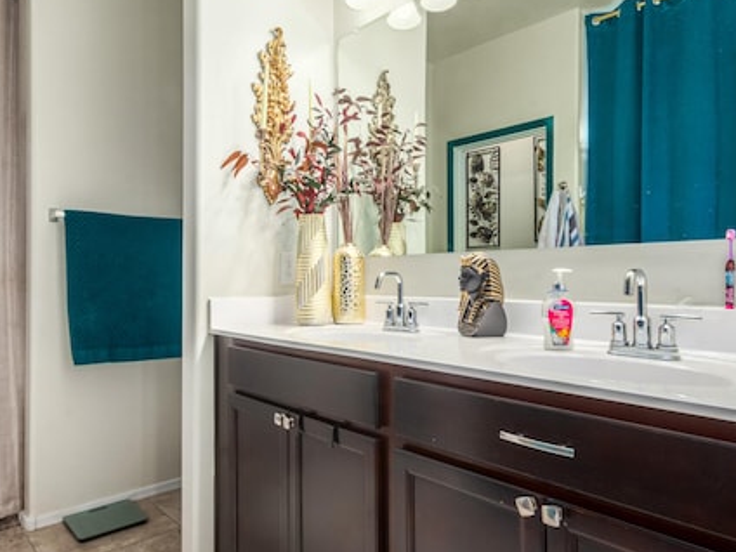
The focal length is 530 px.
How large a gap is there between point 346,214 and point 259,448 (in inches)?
36.0

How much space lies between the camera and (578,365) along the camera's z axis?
118 cm

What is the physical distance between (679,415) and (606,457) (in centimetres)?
12

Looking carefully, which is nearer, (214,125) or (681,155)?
(681,155)

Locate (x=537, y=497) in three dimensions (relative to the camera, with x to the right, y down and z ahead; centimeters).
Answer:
(27, 36, 88)

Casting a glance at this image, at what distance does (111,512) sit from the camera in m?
2.13

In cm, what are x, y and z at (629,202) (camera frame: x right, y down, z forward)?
(65, -19, 136)

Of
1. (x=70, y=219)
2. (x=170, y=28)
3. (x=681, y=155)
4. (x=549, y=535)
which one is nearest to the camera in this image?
(x=549, y=535)

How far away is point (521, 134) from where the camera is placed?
5.09 ft

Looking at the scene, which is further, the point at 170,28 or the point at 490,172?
the point at 170,28

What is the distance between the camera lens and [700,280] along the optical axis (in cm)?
124

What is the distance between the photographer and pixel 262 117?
181cm

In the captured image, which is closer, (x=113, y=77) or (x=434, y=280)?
(x=434, y=280)

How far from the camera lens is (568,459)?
84cm

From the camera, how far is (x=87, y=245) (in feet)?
6.86

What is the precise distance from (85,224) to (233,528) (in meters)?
1.33

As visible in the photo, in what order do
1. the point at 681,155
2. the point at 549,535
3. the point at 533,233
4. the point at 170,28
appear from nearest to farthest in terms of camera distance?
the point at 549,535 → the point at 681,155 → the point at 533,233 → the point at 170,28

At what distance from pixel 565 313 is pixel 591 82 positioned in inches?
24.9

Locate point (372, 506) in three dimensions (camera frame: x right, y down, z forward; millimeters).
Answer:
(6, 494, 1150)

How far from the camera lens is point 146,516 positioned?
214cm

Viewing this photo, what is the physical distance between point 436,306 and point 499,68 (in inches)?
29.6

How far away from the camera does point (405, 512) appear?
42.9 inches

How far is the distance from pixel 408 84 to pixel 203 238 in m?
0.91
